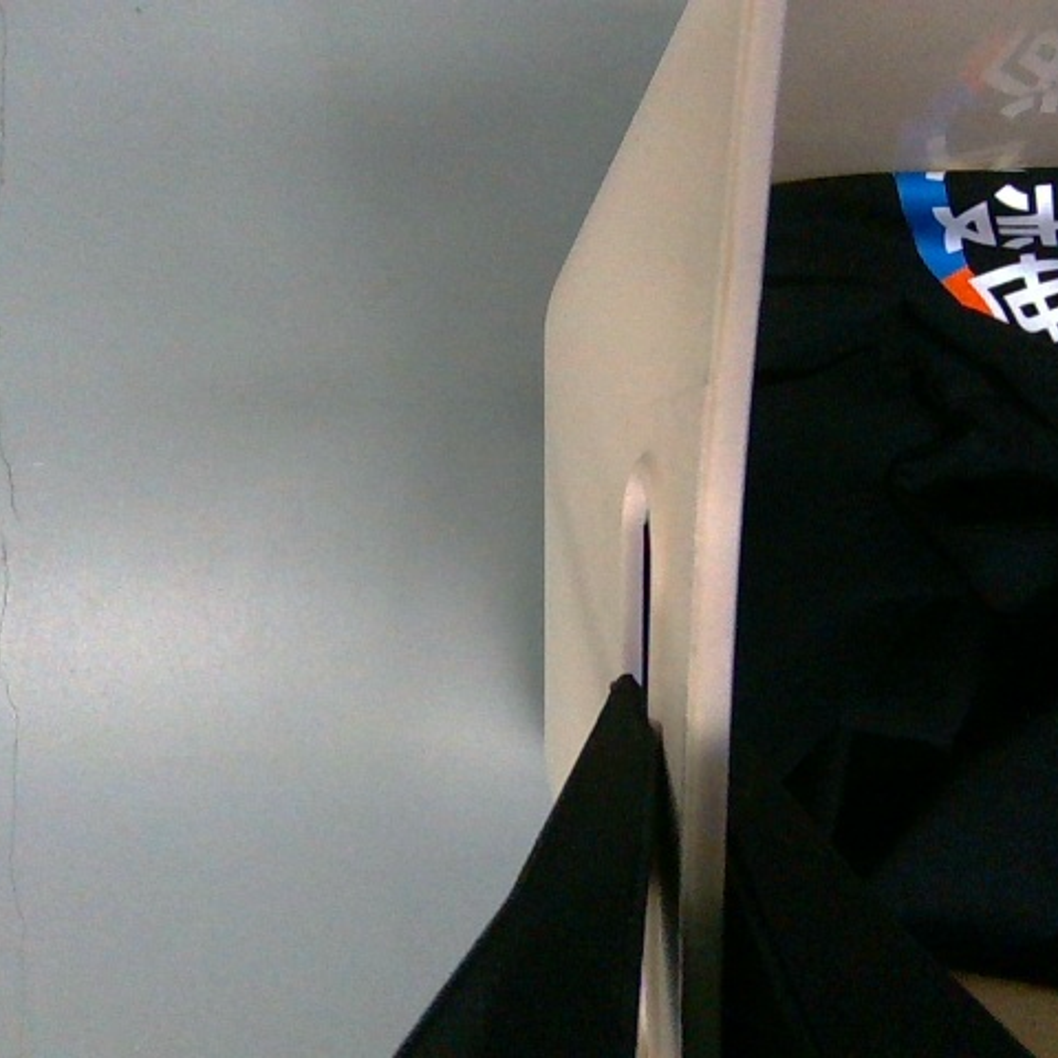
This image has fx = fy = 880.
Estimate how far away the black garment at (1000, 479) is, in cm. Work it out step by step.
Actual size ≈ 24.9 cm
Edges: (1000, 175), (1000, 970)
Size in pixels = 970 − 175 = 795 px
Depth = focal length × actual size / size in pixels = 880 × 24.9 / 795 = 27.6 cm
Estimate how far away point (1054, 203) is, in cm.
27.7
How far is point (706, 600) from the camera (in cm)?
7.5
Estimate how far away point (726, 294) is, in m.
0.074
